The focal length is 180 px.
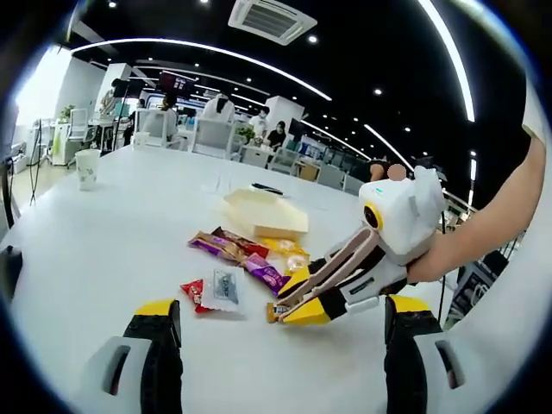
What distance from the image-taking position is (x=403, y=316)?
7.0 centimetres

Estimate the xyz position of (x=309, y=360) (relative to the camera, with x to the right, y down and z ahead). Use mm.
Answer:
(31, 153, 145)

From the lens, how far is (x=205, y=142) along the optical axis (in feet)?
5.59

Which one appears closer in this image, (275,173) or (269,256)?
(269,256)

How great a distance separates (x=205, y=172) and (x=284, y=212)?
0.36m

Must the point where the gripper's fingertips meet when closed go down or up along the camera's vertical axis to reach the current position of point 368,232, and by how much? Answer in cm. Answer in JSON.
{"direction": "up", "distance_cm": 3.4}

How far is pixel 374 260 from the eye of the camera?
165 millimetres

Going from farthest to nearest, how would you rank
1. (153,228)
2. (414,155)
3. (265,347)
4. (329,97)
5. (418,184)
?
(414,155) → (329,97) → (153,228) → (265,347) → (418,184)

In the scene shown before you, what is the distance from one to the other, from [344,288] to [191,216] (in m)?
0.30

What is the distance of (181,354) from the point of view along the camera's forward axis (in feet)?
0.35

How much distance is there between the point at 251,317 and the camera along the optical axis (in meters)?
0.18

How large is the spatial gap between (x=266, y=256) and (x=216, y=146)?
1779 millimetres

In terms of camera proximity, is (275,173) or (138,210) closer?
(138,210)

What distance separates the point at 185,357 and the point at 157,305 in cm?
8.1

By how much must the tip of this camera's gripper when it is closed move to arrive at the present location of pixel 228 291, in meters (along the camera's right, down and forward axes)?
(-0.055, 0.037, 0.065)

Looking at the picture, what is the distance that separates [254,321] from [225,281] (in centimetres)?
5.9

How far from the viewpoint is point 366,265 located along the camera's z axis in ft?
0.55

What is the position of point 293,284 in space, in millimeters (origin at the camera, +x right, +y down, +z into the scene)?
(16, 79, 199)

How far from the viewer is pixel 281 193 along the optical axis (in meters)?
0.67

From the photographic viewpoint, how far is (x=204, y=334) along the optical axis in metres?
0.14

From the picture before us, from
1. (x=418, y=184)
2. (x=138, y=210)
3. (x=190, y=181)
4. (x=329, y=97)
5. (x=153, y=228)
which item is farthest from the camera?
(x=329, y=97)

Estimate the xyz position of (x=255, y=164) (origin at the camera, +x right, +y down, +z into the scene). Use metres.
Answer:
(-0.391, -0.831, 2.892)

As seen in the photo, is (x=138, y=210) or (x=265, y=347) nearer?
(x=265, y=347)

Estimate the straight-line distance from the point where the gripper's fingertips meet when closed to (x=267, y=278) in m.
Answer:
0.11

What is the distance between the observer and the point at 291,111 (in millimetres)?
4466

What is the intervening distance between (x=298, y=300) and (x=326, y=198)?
79.4 centimetres

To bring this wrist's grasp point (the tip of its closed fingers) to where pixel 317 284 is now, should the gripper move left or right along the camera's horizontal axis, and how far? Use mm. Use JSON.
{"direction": "right", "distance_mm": 46}
